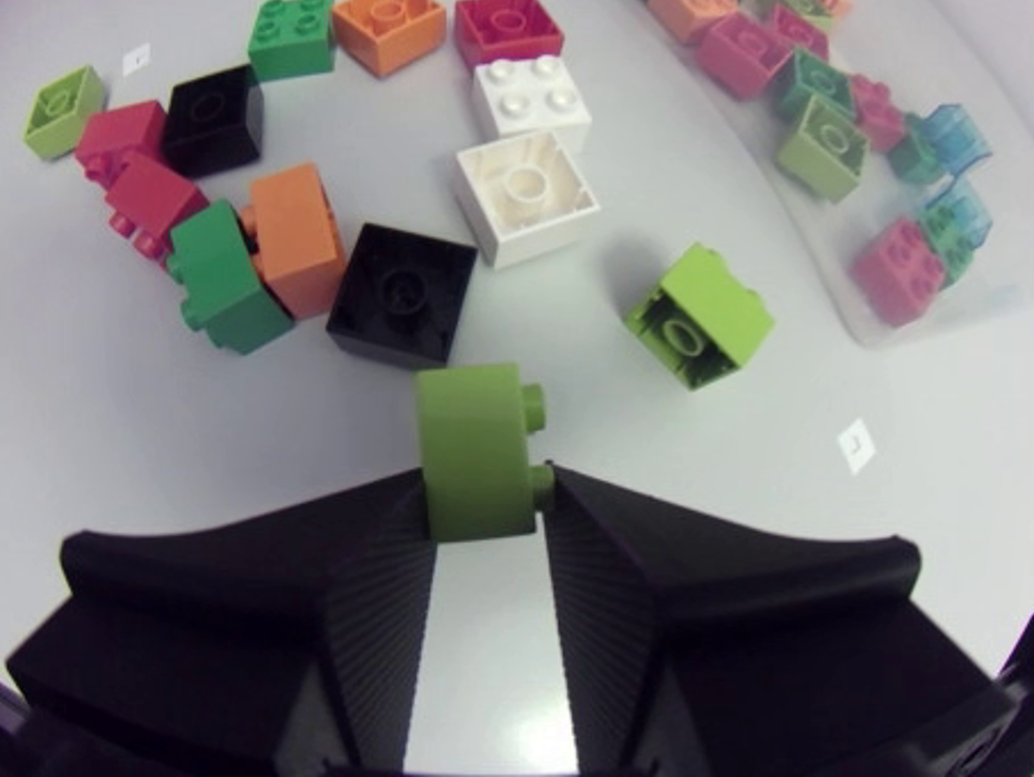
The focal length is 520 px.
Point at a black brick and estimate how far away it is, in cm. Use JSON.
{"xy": [399, 292], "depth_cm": 13.7}
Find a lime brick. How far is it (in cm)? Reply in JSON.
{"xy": [481, 440], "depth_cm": 8.8}
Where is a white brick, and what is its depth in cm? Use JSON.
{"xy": [524, 185], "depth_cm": 14.8}
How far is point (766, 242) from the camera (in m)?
0.171
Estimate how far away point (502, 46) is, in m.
0.157
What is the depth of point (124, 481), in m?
0.126
